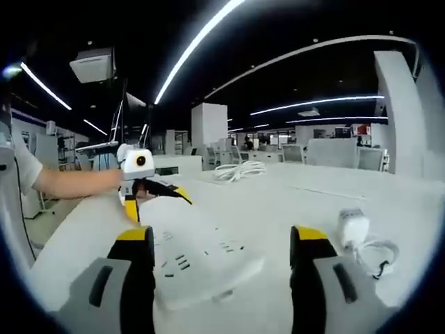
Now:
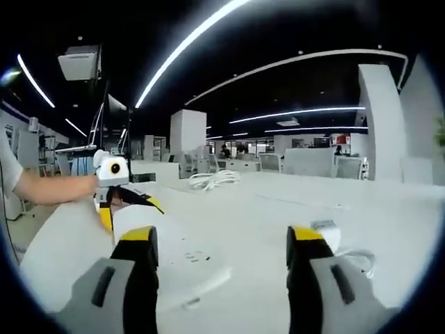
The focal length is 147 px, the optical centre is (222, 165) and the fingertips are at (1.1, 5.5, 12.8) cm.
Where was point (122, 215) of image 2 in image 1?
[148, 207]
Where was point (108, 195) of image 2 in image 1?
[134, 188]
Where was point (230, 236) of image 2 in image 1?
[260, 226]
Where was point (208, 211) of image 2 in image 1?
[236, 202]
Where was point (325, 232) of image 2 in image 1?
[353, 221]
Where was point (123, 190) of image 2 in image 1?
[149, 182]
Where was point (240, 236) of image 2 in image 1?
[271, 226]
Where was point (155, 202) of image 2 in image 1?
[182, 193]
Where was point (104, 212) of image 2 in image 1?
[130, 205]
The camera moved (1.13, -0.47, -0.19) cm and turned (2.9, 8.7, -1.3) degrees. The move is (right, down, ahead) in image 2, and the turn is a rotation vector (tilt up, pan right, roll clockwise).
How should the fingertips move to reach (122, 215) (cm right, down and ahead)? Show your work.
Same point in image 1: (148, 207)
Lens distortion: too large to triangulate
Estimated depth ≈ 19.6 cm
Right of the camera ≈ -16.9 cm
Down from the camera ≈ 8.4 cm
Offset = (right, down, depth) − fingertips = (-16.9, 8.4, 19.6) − (1.1, 5.5, 12.8) = (-18.0, 2.9, 6.8) cm
If I closed now, would that point be between the fingertips? no
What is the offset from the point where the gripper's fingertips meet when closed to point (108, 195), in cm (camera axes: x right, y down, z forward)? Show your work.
Same point in image 1: (134, 188)
Lens distortion: too large to triangulate
Estimated depth ≈ 22.5 cm
Right of the camera ≈ -22.6 cm
Down from the camera ≈ 6.0 cm
Offset = (right, down, depth) − fingertips = (-22.6, 6.0, 22.5) − (1.1, 5.5, 12.8) = (-23.7, 0.5, 9.7) cm
If I closed now, would that point be between the fingertips? no
